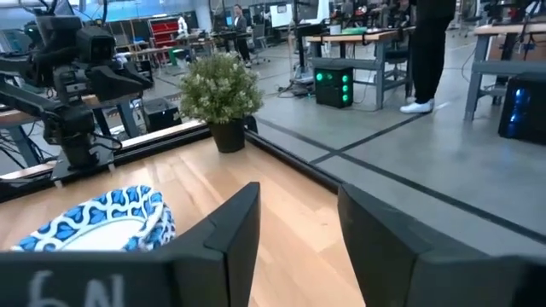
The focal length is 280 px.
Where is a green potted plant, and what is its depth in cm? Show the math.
Pixel: (223, 95)
Endpoints: (202, 120), (250, 70)
Span in pixels = sqrt((250 - 202)^2 + (120 - 70)^2) = 69 px
Actual span ≈ 15.0 cm
Distance = focal length * actual span / span in pixels = 280 * 15.0 / 69 = 60.9 cm
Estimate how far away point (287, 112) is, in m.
3.828
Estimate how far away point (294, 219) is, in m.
0.405
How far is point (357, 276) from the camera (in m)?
0.087
